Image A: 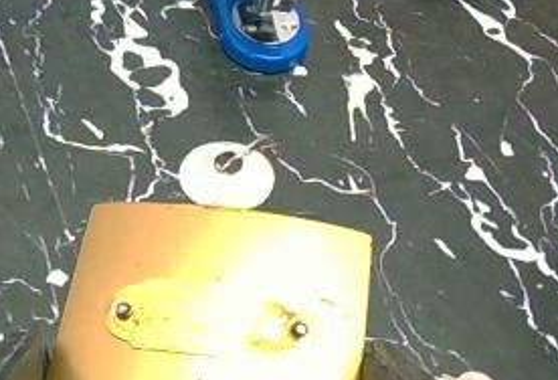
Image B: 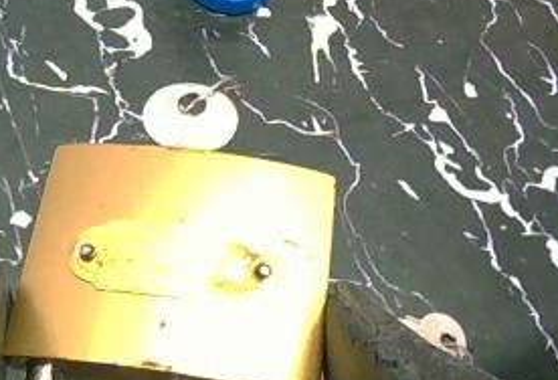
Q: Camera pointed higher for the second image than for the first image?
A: no
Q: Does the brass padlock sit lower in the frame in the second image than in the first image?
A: no
